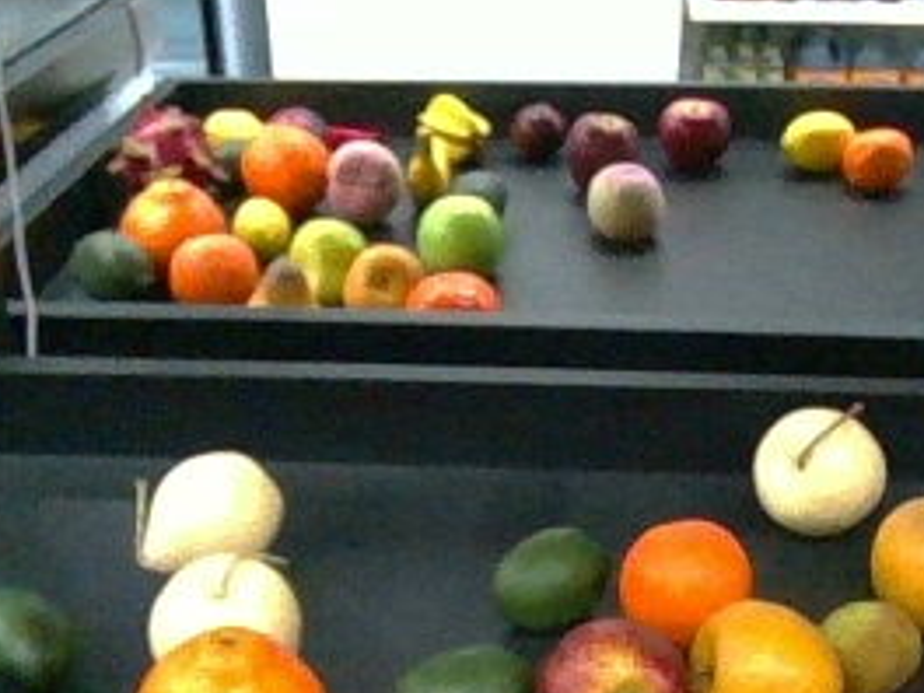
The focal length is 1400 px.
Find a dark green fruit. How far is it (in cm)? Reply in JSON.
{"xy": [547, 582], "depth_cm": 84.0}
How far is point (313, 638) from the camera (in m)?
0.845
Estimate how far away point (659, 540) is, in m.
0.829
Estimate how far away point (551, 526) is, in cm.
95.6
